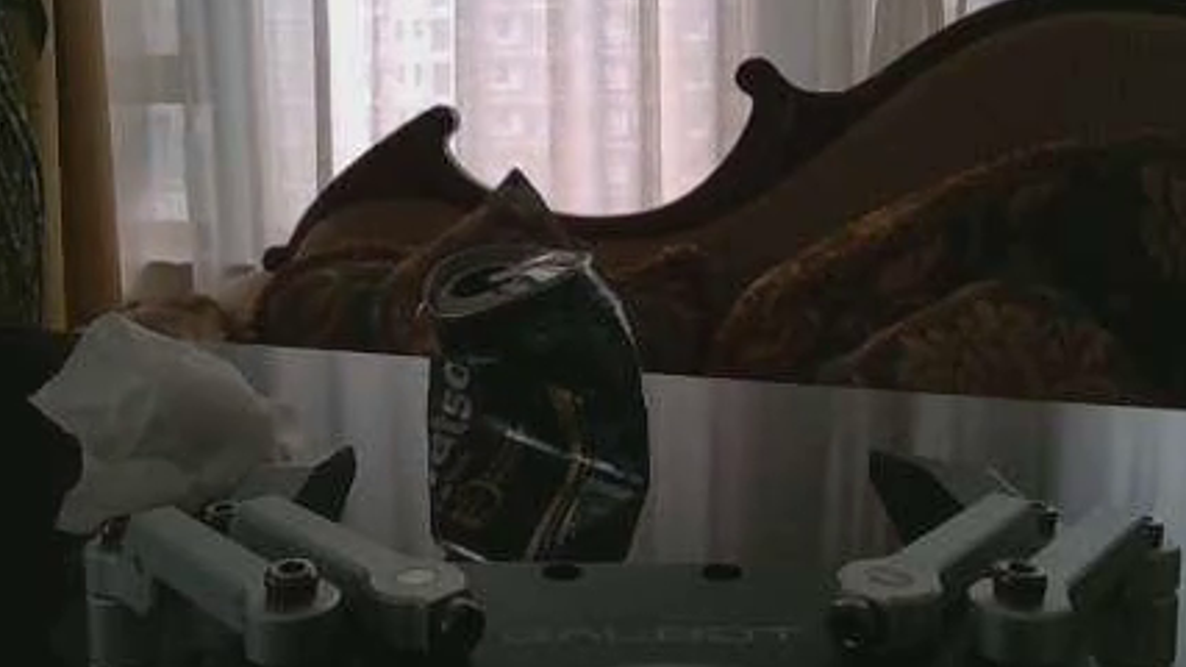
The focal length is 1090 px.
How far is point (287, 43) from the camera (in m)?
2.60
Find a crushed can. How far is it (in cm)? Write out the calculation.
Pixel: (534, 404)
Opposite edges: (429, 407), (643, 399)
Size in pixels = √((643 - 429)² + (407 - 399)²) = 214 px
Physical size ≈ 6.5 cm
Distance from the camera = focal length · physical size / size in pixels = 1090 · 6.5 / 214 = 33.1 cm
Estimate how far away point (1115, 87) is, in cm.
151.6
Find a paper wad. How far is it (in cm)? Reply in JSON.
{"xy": [162, 415], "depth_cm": 36.0}
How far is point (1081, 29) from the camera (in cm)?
155.2
